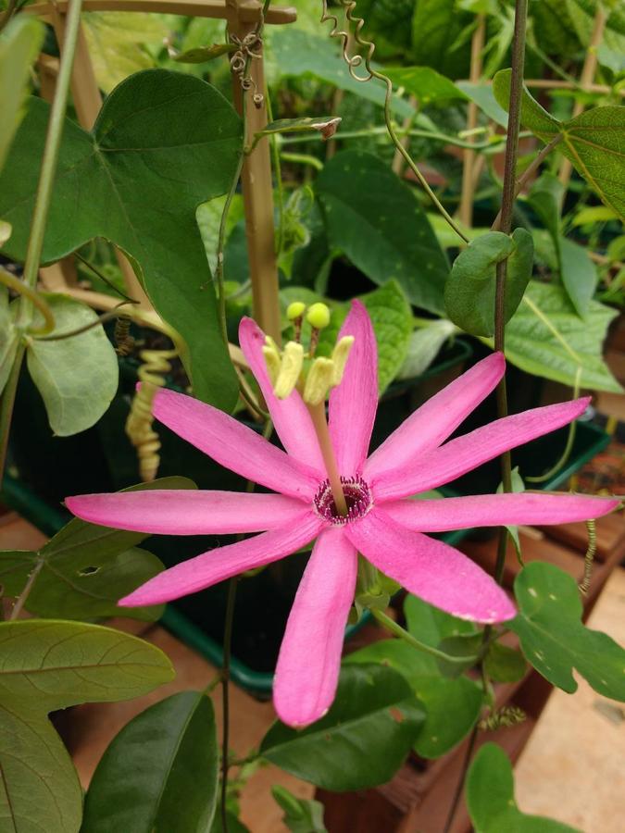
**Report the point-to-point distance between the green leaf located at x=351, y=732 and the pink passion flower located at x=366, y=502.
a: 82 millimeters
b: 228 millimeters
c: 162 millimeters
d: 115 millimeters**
a

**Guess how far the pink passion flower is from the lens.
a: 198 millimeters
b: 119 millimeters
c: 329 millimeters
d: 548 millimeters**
a

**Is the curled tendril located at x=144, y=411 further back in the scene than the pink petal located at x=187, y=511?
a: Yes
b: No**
a

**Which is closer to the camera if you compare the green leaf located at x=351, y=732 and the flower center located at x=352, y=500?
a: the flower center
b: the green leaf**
a

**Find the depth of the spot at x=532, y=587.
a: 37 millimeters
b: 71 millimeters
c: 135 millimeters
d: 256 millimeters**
d

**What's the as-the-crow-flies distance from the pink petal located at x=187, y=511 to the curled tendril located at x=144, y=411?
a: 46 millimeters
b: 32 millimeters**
a

